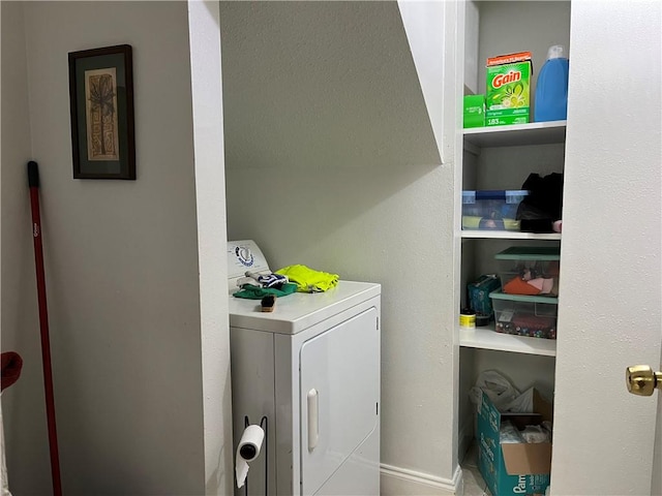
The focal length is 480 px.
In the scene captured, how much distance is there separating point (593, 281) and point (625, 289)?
0.33 ft

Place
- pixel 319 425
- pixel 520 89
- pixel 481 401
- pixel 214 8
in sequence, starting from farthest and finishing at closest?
pixel 481 401
pixel 520 89
pixel 319 425
pixel 214 8

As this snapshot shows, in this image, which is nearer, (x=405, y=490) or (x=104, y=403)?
(x=104, y=403)

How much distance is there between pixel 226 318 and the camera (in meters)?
1.34

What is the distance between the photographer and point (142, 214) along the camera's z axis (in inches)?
50.2

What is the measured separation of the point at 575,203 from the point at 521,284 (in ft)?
1.53

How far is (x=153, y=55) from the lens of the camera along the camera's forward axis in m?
1.20

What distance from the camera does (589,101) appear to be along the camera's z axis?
167 centimetres

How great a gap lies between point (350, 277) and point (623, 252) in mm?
1043

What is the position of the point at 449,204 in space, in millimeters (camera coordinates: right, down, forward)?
(469, -174, 1885)

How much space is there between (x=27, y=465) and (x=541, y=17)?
2.71 meters

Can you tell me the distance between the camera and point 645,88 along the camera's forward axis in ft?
5.17

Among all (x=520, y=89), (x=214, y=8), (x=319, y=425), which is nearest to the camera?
(x=214, y=8)

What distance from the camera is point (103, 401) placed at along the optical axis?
142 centimetres

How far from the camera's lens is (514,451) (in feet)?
6.43

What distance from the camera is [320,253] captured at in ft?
7.05

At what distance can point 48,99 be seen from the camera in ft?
4.51

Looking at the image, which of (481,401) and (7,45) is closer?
(7,45)

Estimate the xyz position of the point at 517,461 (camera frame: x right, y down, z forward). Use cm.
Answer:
(77, 88, 195)

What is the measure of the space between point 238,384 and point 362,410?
1.92ft

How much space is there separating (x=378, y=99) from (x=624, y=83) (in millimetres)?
832

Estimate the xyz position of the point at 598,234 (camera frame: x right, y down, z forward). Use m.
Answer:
(0.95, -0.05, 1.69)

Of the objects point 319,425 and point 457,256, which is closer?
point 319,425
